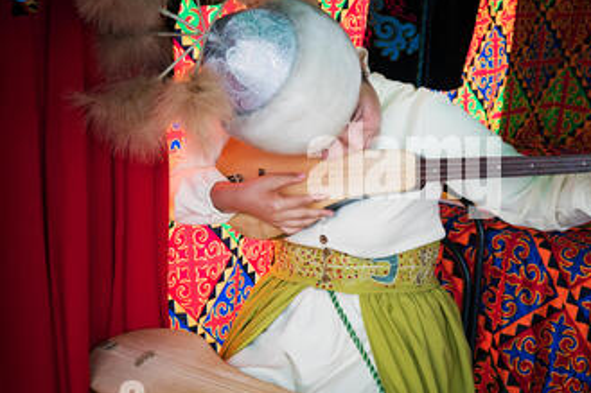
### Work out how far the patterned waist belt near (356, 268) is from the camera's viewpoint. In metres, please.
1.481

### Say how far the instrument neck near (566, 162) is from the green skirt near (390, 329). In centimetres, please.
39.3

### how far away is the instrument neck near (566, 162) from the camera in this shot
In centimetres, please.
146.5

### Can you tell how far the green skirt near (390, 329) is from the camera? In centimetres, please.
145.0

